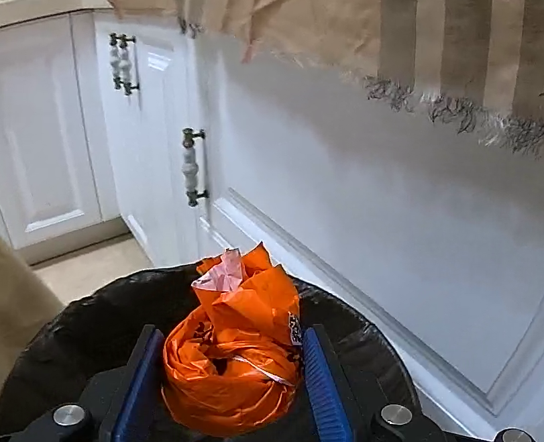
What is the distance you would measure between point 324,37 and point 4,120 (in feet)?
3.19

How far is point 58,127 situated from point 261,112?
2.625 feet

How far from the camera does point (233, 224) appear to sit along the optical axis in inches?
21.73

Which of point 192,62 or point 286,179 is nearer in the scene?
point 286,179

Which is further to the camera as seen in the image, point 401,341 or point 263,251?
point 401,341

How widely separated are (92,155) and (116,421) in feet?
3.74

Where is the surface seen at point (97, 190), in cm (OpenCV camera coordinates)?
(-51.4, -9.4, 114.7)

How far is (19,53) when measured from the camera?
0.82 metres

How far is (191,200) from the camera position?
0.59m

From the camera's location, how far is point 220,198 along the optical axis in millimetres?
573

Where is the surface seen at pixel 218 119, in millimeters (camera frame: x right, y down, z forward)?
(-66, -128, 505)

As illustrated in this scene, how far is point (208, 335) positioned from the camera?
4.48 inches

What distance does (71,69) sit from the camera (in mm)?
927

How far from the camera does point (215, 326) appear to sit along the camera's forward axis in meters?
0.12

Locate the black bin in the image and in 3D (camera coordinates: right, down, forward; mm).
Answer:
[375,359], at (72, 93, 265)

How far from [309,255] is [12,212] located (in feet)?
3.16

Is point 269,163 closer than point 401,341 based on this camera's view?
No

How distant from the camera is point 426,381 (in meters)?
0.33
